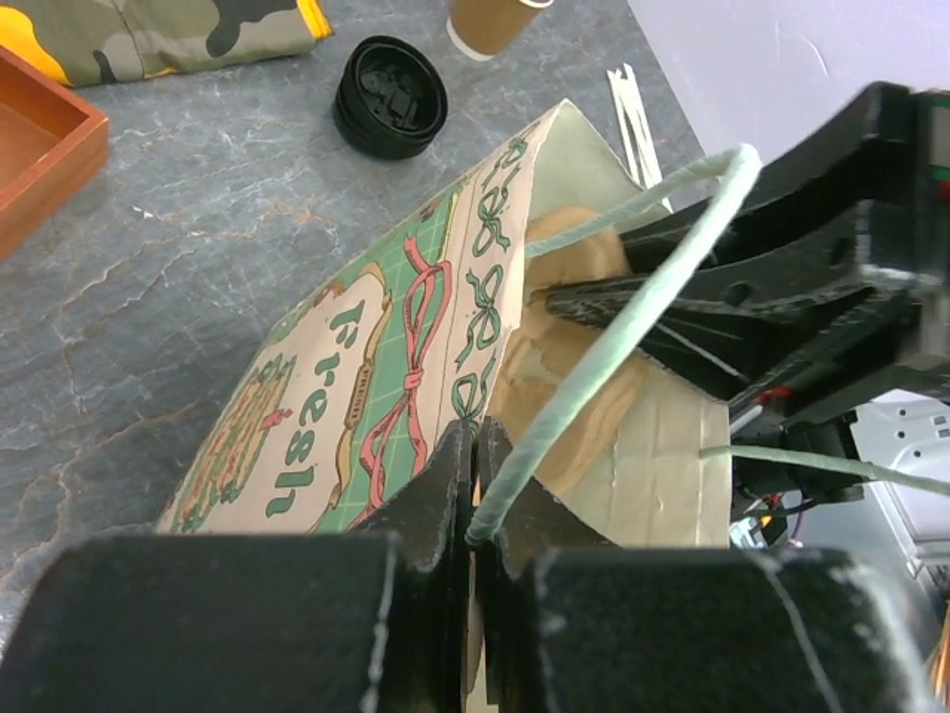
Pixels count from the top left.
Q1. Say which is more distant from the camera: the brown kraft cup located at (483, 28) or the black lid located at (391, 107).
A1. the brown kraft cup

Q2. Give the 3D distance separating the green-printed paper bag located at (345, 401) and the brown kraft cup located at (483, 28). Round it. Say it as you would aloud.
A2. fifty-two centimetres

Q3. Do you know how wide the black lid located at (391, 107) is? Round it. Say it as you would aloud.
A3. nine centimetres

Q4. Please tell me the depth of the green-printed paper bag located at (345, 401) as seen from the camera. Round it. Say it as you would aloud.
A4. twenty-one centimetres

